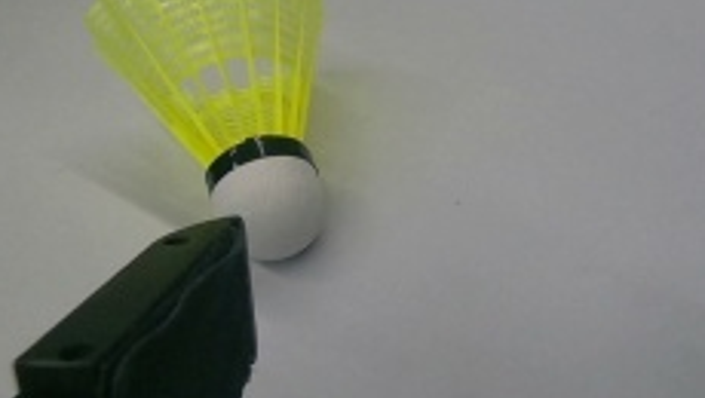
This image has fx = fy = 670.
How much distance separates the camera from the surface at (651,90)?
About 193 mm
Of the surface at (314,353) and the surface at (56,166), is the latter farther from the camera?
Yes
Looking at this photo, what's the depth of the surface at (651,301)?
About 144 mm
